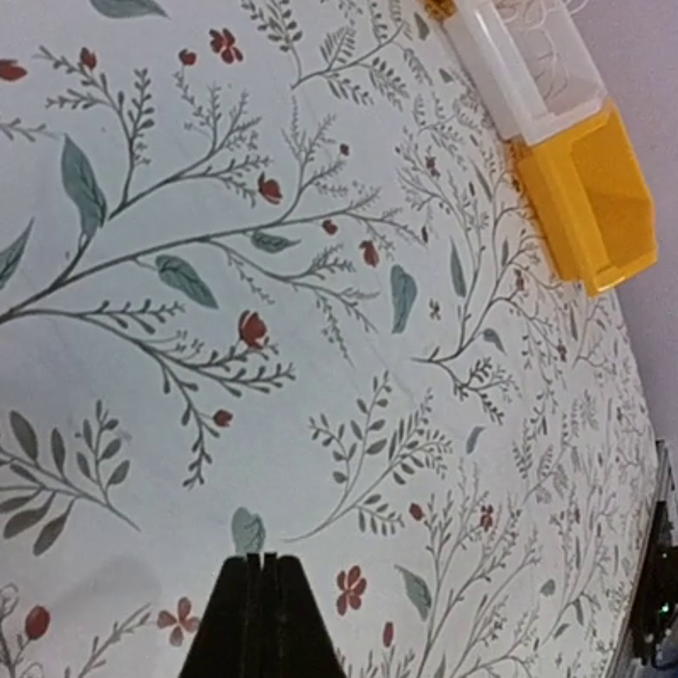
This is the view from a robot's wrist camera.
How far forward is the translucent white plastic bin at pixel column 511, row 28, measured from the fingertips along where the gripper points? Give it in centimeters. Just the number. 37.7
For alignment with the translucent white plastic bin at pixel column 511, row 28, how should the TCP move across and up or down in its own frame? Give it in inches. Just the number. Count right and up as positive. [7.6, 3.9]
